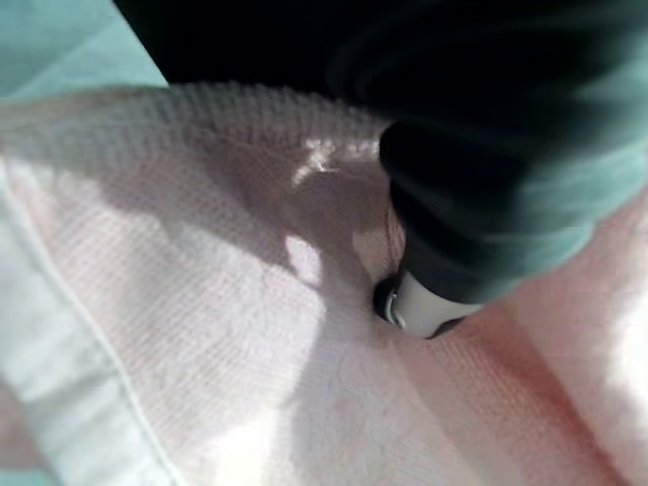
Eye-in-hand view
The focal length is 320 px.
Let me know whether the surface at (540,204) is farther from the camera than 1 inch.
(a) Yes (b) No
=> a
Camera-to-surface at (530,209) range?
(a) 5.2 inches (b) 2.8 inches (c) 1.5 inches (d) 0.8 inches
=> b
I'm wondering how far the surface at (540,204) is from the surface at (73,126).
(a) 6.2 inches (b) 3.1 inches
=> a
Looking at this photo, what's the depth of the surface at (359,91)?
(a) 8.0 inches (b) 4.2 inches (c) 2.2 inches
=> c
Let me know the depth of the surface at (116,435).
(a) 6.7 inches (b) 4.8 inches
=> b
